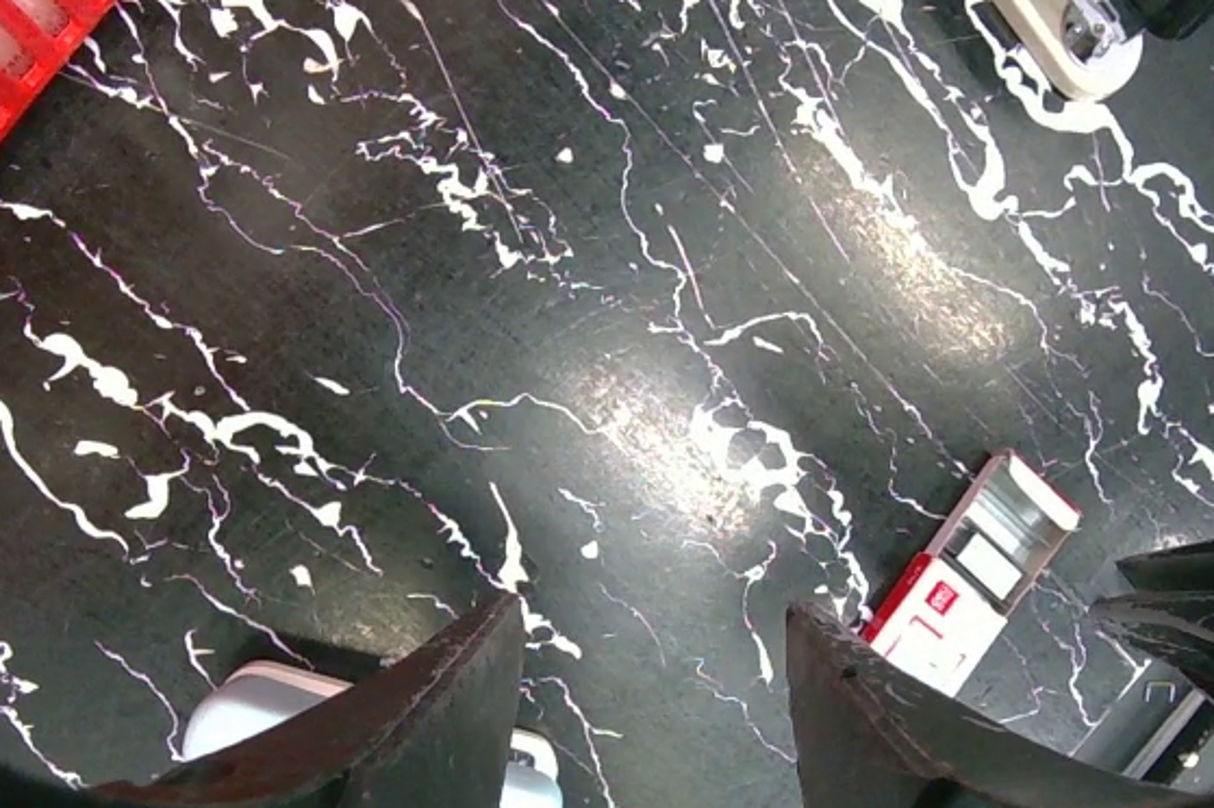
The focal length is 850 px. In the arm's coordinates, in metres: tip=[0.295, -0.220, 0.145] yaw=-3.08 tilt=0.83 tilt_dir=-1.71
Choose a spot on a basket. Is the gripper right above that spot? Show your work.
Basket: pixel (22, 24)
Going straight down, the gripper lands at: (568, 546)
Offset right in the picture ≈ -0.136 m
Offset up in the picture ≈ 0.131 m
Picture right, in the arm's axes = (cos(yaw), sin(yaw)) = (cos(-3.08), sin(-3.08)) = (-0.998, -0.062)
Picture up, in the arm's axes = (-sin(yaw), cos(yaw)) = (0.062, -0.998)
Move = offset right * picture right + offset up * picture up = -0.136 * (-0.998, -0.062) + 0.131 * (0.062, -0.998) = (0.144, -0.122) m
Target = tip + move = (0.295, -0.220) + (0.144, -0.122) = (0.439, -0.342) m
Length of the move = sqrt(0.144^2 + (-0.122)^2) = 0.189 m
Lined up (within 0.02 m)? 0.189 >= 0.02, so no
